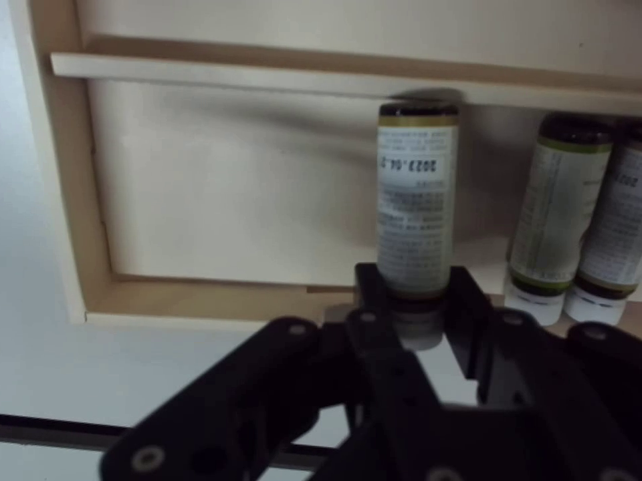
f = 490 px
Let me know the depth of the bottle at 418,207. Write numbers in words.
fifteen centimetres
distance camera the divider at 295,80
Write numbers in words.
fifteen centimetres
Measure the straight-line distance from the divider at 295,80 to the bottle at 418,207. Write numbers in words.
six centimetres
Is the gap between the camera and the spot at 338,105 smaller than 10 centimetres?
no
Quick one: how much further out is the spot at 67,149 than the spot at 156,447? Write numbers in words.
eight centimetres
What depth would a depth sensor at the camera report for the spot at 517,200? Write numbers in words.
nineteen centimetres
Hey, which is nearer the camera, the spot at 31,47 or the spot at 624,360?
the spot at 624,360
